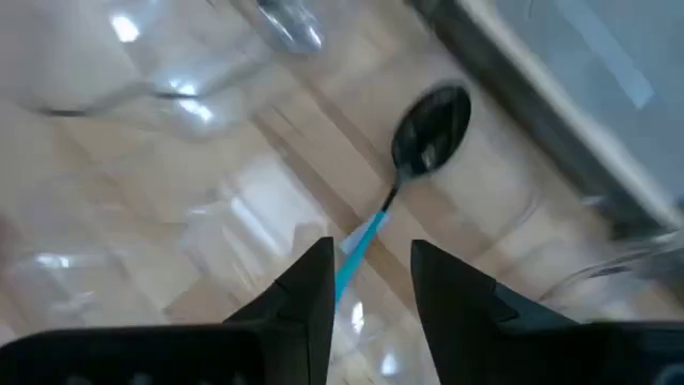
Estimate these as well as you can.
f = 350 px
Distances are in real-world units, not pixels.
[request] How far does the point at (74,85) sit from the point at (569,158)?
[reply] Roughly 0.344 m.
[request] Need depth of the point at (569,158) from the camera.
[reply] Roughly 0.223 m.
[request] So how far away from us is the point at (175,21) in this picture?
[reply] Roughly 0.244 m.
[request] Can you tell if the point at (34,82) is more than 0.1 m away from the camera?
[reply] Yes.
[request] If you measured straight from the point at (48,159) to the point at (175,21) with a ruler, what would you get?
[reply] Roughly 0.133 m.
[request] Give the depth of the point at (48,159) relative to the camera.
[reply] Roughly 0.243 m.
